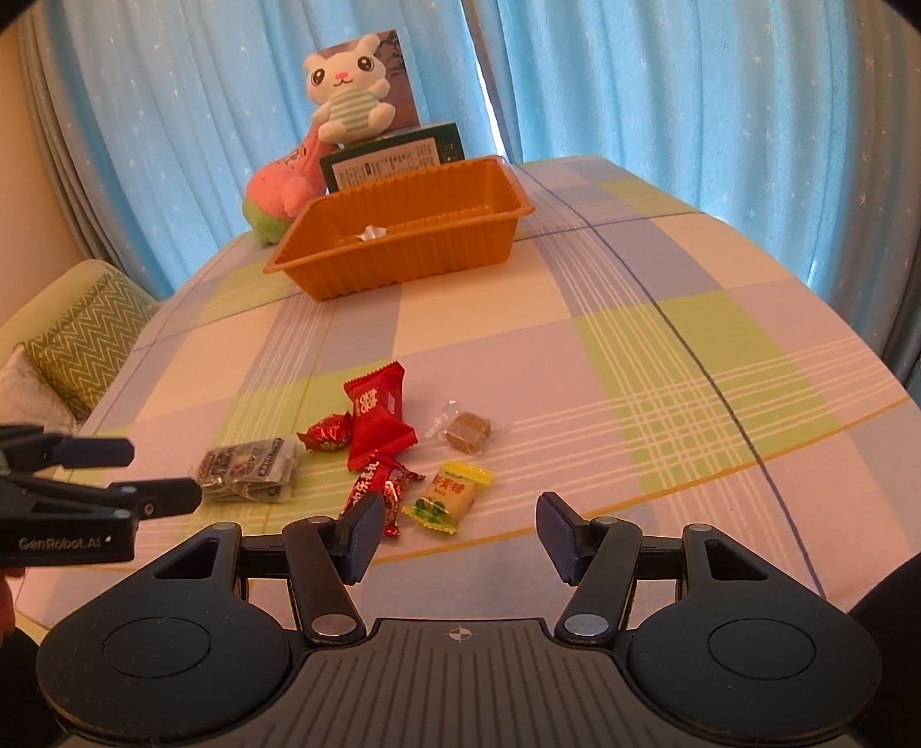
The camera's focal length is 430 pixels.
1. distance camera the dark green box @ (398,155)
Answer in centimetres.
54.5 cm, roughly.
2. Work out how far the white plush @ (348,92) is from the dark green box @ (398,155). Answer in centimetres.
About 13.1 cm.
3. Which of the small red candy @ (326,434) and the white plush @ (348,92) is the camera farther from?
The white plush is deeper.
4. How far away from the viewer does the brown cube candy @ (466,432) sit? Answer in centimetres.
Roughly 25.2 cm.
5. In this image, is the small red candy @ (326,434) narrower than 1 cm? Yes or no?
no
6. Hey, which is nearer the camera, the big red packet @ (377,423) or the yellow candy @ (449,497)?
That would be the yellow candy.
